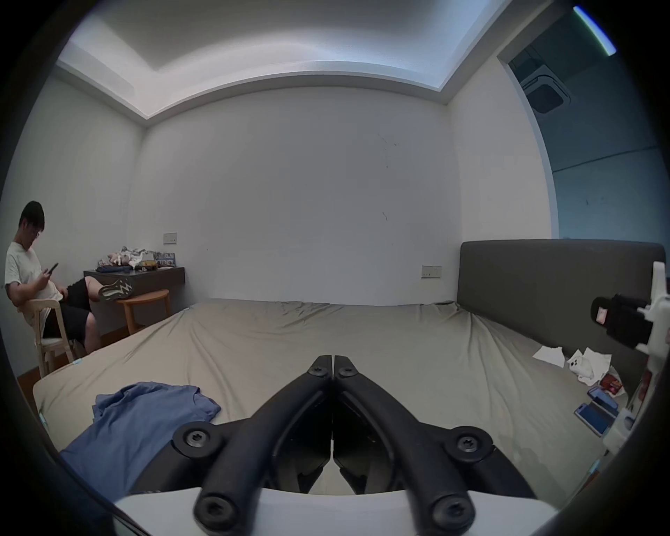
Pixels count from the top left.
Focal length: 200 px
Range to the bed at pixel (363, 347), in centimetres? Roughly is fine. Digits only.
78
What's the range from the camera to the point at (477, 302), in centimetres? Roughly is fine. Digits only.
115
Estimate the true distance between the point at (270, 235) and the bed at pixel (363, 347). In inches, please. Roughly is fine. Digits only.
40
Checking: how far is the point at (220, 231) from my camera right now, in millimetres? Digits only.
1359
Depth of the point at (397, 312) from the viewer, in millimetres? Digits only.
1263
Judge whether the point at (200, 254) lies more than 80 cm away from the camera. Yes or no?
Yes
